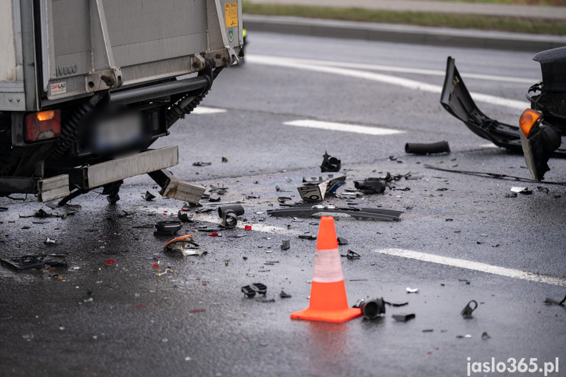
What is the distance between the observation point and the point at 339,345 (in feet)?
27.2

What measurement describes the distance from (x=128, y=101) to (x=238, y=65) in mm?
20587

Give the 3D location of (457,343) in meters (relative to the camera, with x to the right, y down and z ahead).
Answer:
(0.93, 0.83, 8.27)

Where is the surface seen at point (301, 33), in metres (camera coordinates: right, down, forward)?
(0.52, -4.37, 43.81)

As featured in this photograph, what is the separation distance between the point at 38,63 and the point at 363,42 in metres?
30.8

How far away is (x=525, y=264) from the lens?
1082 cm

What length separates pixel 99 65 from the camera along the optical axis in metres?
10.8

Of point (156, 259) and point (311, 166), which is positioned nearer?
point (156, 259)

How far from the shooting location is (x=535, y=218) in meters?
13.1

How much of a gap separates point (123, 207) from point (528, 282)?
4.95m

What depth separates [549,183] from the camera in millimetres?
15391

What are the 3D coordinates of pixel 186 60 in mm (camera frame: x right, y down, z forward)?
(-785, -1041, 12687)

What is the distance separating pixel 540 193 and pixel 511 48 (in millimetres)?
23477

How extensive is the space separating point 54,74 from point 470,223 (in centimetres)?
422

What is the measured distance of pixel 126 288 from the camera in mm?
9992

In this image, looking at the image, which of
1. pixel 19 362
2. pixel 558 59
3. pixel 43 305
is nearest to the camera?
pixel 19 362

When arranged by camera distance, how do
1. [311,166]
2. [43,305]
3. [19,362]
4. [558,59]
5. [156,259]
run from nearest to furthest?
1. [19,362]
2. [43,305]
3. [156,259]
4. [558,59]
5. [311,166]

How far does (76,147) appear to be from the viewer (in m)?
11.3

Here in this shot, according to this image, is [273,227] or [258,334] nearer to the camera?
[258,334]

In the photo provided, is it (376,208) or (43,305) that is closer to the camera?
(43,305)

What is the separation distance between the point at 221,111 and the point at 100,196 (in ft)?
29.8

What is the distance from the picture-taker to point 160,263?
11.0 m

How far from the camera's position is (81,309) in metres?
9.34
